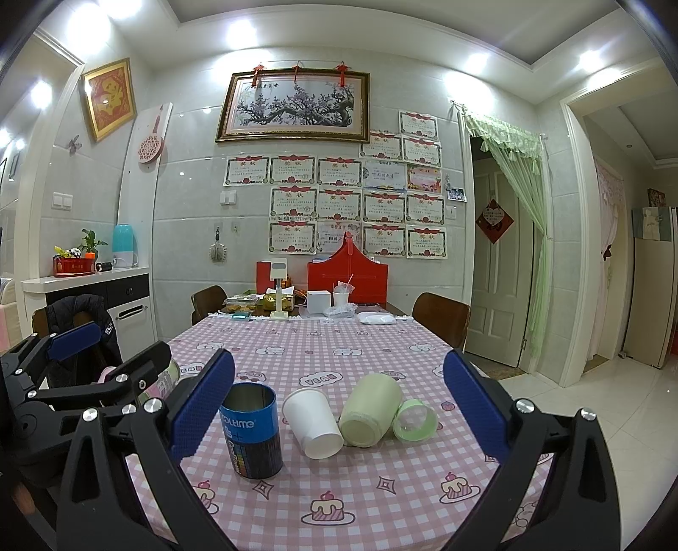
**Question:** Give the depth of pixel (382,233) relative to the camera. (Unit: meters)
**Answer:** 1.53 m

**Question:** Could you estimate how far pixel (526,171) is from the camera, in meters?
**Answer:** 1.55 m

**Question:** distance pixel (245,117) and pixel (382,233)
(Unit: meters)
**Answer:** 1.14 m

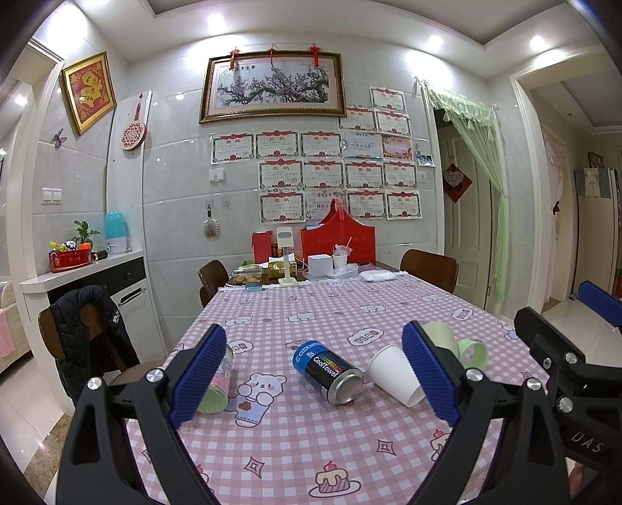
**Question:** Give the depth of pixel (212,147) relative to the camera. (Unit: meters)
**Answer:** 1.30 m

**Question:** Could you estimate how far pixel (448,231) is from the camera, in meters?
**Answer:** 2.30 m

**Question:** distance pixel (282,389) and pixel (211,113)
(Unit: meters)
**Answer:** 1.59 m

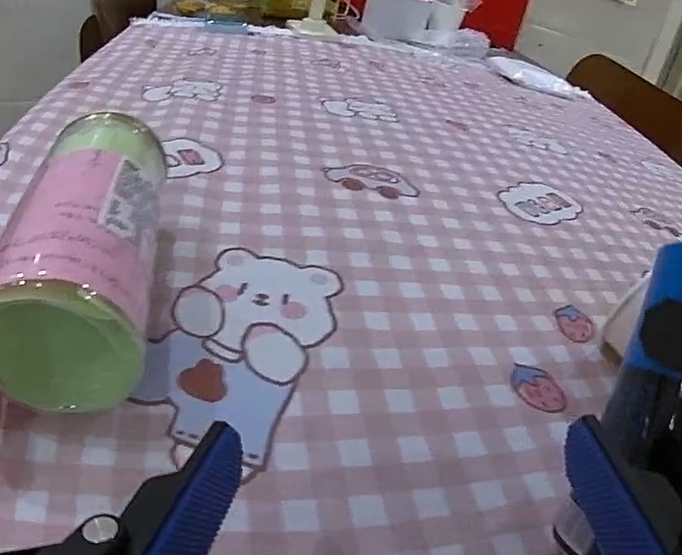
**Question:** Give the depth of pixel (146,248) relative to the camera. (Unit: meters)
**Answer:** 0.18 m

**Question:** Could you estimate how far pixel (303,363) is from the camera, in meters?
**Answer:** 0.21 m

**Question:** distance pixel (514,314) and pixel (630,138)
(Unit: meters)
**Answer:** 0.58 m

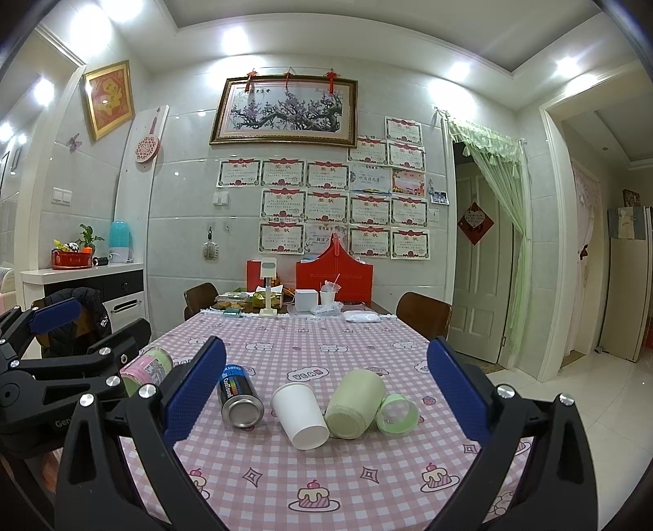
**Question:** Give the depth of pixel (117,346) relative to the camera. (Unit: meters)
**Answer:** 0.10 m

**Question:** Could you estimate how far pixel (380,134) is from the camera, in meters?
**Answer:** 1.51 m

**Question:** distance pixel (380,134) and pixel (117,346)
(Unit: meters)
**Answer:** 1.76 m

